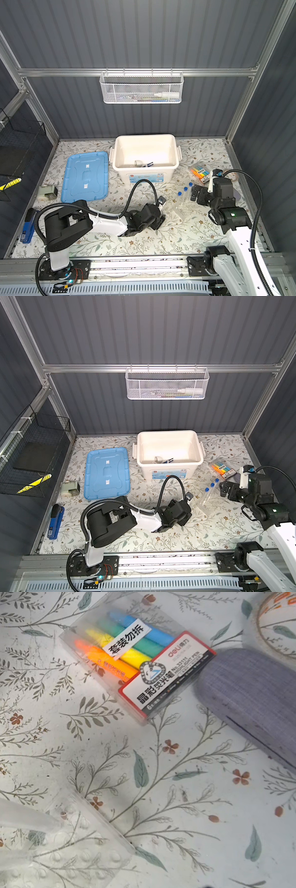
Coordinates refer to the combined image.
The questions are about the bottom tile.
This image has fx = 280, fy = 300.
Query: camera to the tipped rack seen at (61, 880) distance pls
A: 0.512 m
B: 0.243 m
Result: B
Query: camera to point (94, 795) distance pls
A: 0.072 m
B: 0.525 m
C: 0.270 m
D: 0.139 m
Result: C
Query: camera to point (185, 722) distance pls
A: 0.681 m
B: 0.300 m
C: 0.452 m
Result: B
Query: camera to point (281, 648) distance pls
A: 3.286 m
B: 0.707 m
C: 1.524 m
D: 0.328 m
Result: D
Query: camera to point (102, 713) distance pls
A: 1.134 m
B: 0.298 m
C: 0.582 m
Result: B
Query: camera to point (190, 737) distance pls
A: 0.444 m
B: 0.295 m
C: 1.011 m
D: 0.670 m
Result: B
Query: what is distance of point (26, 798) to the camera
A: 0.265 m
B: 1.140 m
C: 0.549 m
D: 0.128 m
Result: A
